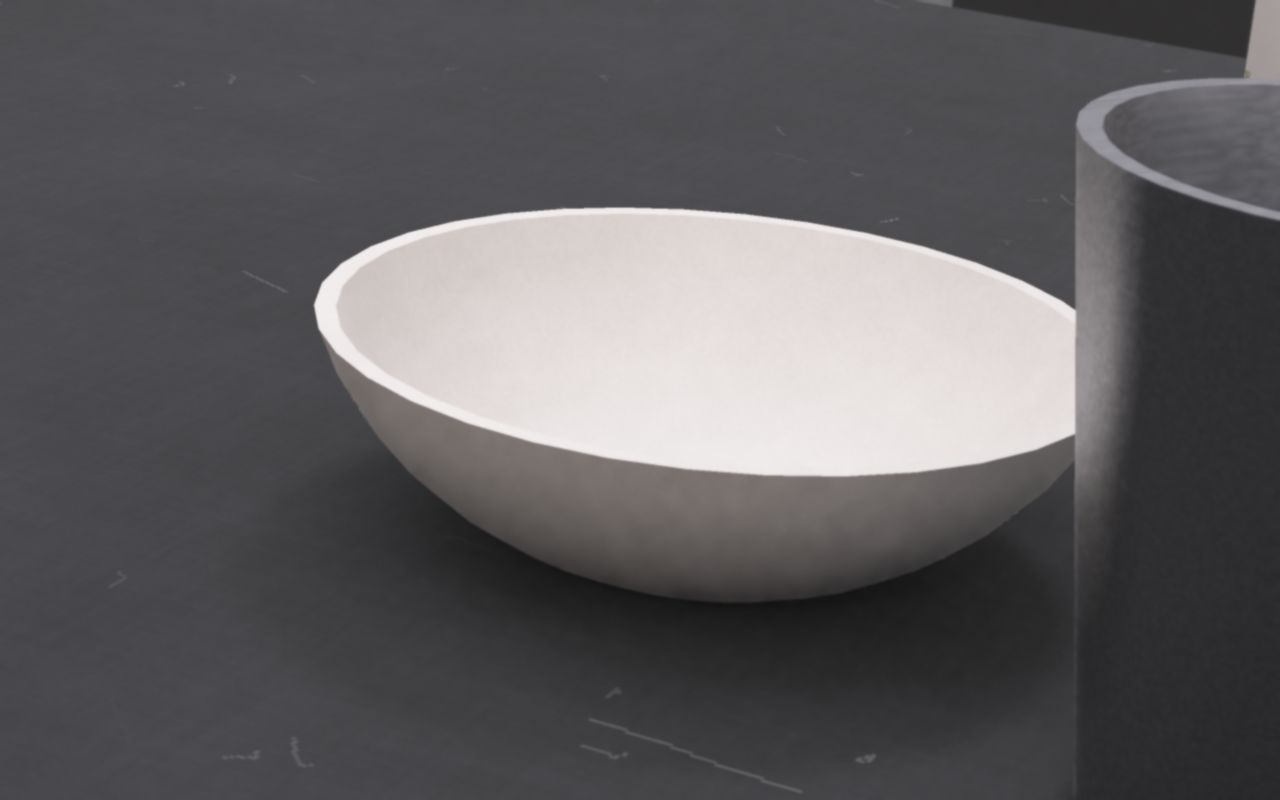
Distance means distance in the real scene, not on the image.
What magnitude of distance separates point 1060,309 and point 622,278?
0.072 metres

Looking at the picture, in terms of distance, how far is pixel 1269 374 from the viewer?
0.317 metres

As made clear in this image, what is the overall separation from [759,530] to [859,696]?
0.089 feet

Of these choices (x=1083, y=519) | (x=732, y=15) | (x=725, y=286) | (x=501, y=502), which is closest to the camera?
(x=1083, y=519)

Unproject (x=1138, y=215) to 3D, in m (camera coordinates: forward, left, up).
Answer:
(0.324, -0.054, 0.020)

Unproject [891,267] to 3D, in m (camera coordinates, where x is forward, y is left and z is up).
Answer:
(0.474, -0.040, 0.021)

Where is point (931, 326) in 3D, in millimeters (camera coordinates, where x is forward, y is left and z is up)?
(468, -46, 11)

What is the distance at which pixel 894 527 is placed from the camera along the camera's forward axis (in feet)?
1.274

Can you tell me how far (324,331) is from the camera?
0.413 metres

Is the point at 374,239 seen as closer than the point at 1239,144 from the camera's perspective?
No

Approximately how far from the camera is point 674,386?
0.473 meters

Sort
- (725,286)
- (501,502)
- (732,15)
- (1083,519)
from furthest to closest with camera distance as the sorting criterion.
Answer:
(732,15) > (725,286) > (501,502) > (1083,519)

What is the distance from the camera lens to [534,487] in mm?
386

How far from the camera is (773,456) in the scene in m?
0.460

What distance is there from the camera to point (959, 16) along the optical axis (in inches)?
30.99

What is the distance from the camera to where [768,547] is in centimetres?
38.6

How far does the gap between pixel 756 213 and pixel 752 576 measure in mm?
214

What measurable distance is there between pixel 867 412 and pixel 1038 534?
0.035 meters

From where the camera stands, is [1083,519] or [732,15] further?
[732,15]

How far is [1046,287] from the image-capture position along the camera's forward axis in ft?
1.861

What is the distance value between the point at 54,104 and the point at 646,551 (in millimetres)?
286

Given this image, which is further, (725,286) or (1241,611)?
(725,286)

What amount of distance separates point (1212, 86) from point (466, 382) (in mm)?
137
